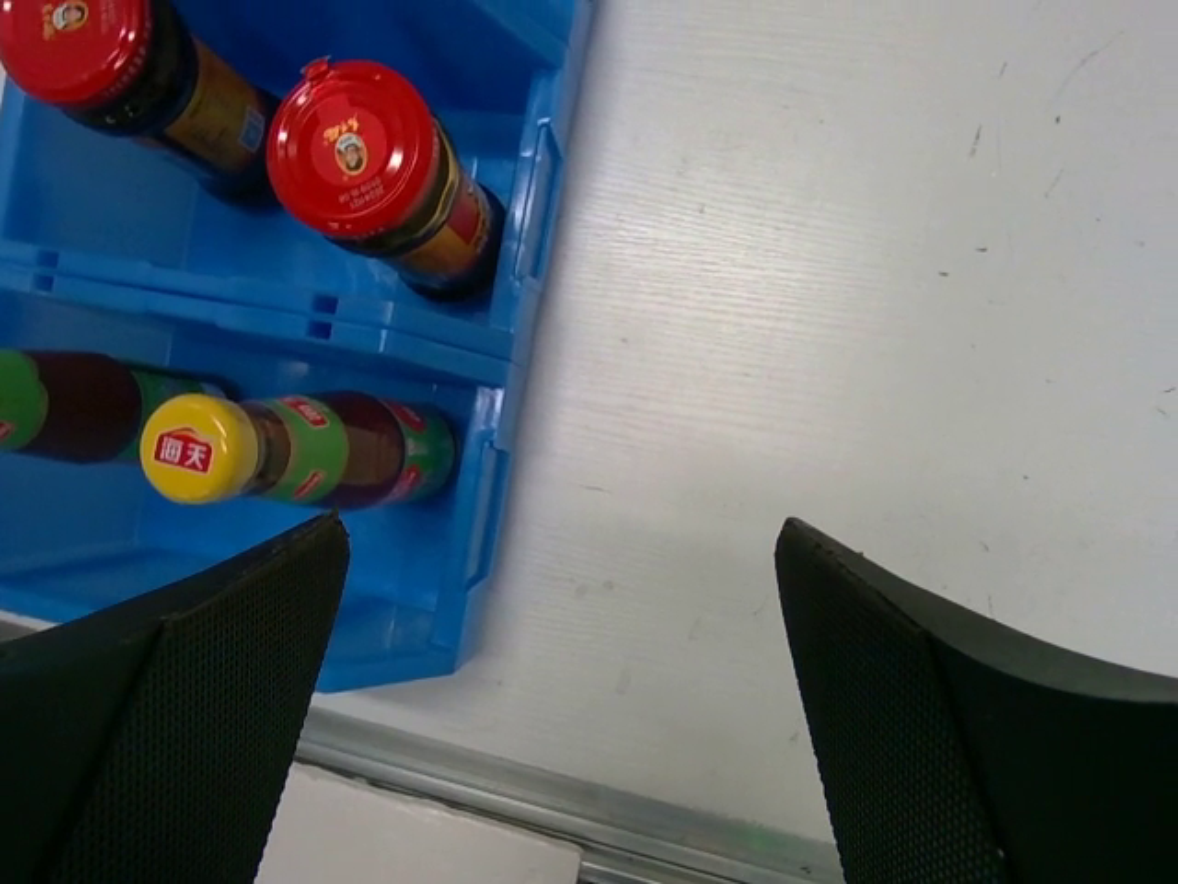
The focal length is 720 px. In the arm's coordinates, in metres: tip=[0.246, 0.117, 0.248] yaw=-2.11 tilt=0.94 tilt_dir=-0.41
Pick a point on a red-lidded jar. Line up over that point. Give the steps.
Red-lidded jar: at (365, 170)
Going straight down, the gripper lands at: (651, 503)
Error right in the picture ≈ -0.096 m
Error up in the picture ≈ 0.125 m
Picture right, in the arm's axes = (cos(yaw), sin(yaw)) = (cos(-2.11), sin(-2.11)) = (-0.513, -0.858)
Picture up, in the arm's axes = (-sin(yaw), cos(yaw)) = (0.858, -0.513)
Move = error right · picture right + error up · picture up = -0.096 · (-0.513, -0.858) + 0.125 · (0.858, -0.513) = (0.156, 0.018) m
Target = tip + move = (0.246, 0.117) + (0.156, 0.018) = (0.402, 0.135) m
Length of the move = √(0.156² + 0.018²) = 0.157 m
Lined up already (within 0.02 m)? 0.157 ≥ 0.02, so no
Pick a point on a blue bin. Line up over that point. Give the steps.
Blue bin: at (133, 266)
Going straight down, the gripper lands at: (651, 503)
Error right in the picture ≈ -0.217 m
Error up in the picture ≈ 0.102 m
Picture right, in the arm's axes = (cos(yaw), sin(yaw)) = (cos(-2.11), sin(-2.11)) = (-0.513, -0.858)
Picture up, in the arm's axes = (-sin(yaw), cos(yaw)) = (0.858, -0.513)
Move = error right · picture right + error up · picture up = -0.217 · (-0.513, -0.858) + 0.102 · (0.858, -0.513) = (0.199, 0.134) m
Target = tip + move = (0.246, 0.117) + (0.199, 0.134) = (0.445, 0.251) m
Length of the move = √(0.199² + 0.134²) = 0.240 m
Lined up already (within 0.02 m)? 0.240 ≥ 0.02, so no
